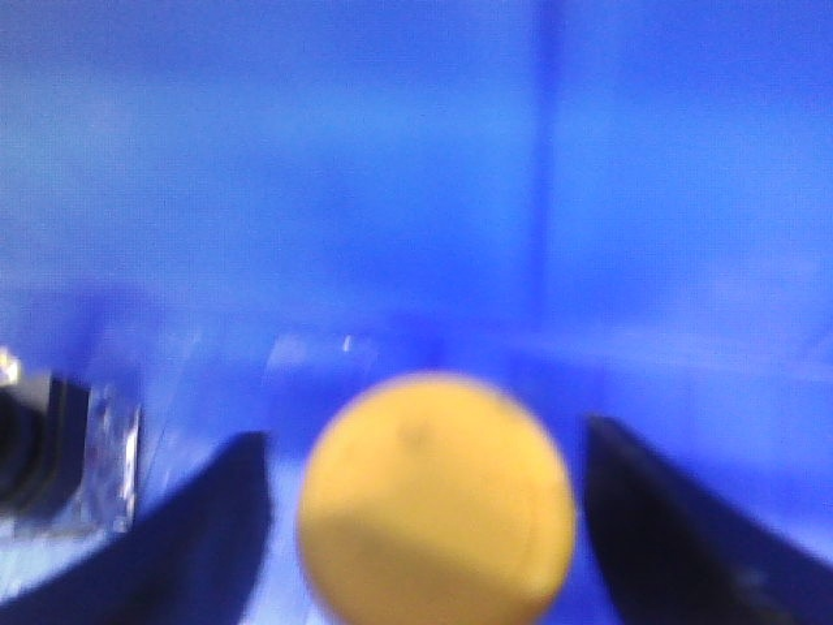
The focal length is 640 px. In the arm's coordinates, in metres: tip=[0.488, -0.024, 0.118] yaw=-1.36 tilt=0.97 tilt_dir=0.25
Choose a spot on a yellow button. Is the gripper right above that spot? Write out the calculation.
Yellow button: pixel (437, 508)
Spot straight below the gripper: (428, 473)
Gap right in the image ≈ 0.002 m
Gap up in the image ≈ -0.015 m
Image right, in the arm's axes = (cos(yaw), sin(yaw)) = (cos(-1.36), sin(-1.36)) = (0.209, -0.978)
Image up, in the arm's axes = (-sin(yaw), cos(yaw)) = (0.978, 0.209)
Move = gap right × image right + gap up × image up = 0.002 × (0.209, -0.978) + (-0.015) × (0.978, 0.209) = (-0.014, -0.005) m
Target = tip + move = (0.488, -0.024) + (-0.014, -0.005) = (0.474, -0.029) m
Length of the move = √((-0.014)² + (-0.005)²) = 0.015 m
Lined up (within 0.02 m)? 0.015 < 0.02, so yes
